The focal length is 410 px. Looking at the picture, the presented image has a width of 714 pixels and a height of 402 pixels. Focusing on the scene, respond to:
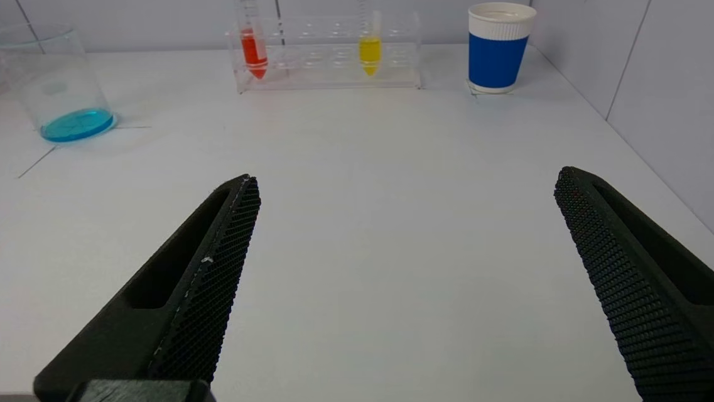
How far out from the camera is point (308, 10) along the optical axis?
25.41 inches

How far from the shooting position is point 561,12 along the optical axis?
531mm

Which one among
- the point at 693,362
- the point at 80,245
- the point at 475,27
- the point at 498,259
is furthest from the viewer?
the point at 475,27

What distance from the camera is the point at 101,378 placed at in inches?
2.63

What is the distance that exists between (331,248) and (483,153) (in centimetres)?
18.6

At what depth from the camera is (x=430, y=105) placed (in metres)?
0.479

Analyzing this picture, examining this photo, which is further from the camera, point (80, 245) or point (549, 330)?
point (80, 245)

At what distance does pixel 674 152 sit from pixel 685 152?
1.3 cm

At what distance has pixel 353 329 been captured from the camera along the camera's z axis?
0.246m

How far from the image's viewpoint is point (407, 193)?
0.348 m

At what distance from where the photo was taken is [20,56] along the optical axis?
15.59 inches

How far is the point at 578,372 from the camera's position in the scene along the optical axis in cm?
21.6

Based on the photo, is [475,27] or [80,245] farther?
[475,27]

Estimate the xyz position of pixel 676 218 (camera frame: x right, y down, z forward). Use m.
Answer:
(0.250, 0.014, 0.307)

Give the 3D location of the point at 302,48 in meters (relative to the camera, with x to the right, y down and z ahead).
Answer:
(-0.086, -0.244, 0.655)

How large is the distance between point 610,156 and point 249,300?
34.7 cm

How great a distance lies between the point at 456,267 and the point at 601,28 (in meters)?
0.352

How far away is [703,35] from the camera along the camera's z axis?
29.8cm

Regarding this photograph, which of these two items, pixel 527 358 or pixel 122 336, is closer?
pixel 122 336

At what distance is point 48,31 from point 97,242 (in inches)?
10.93

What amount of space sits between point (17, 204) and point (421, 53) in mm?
519

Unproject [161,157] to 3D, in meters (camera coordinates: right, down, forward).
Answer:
(-0.193, -0.043, 0.414)

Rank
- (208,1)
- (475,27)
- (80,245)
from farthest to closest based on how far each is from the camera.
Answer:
(208,1), (475,27), (80,245)
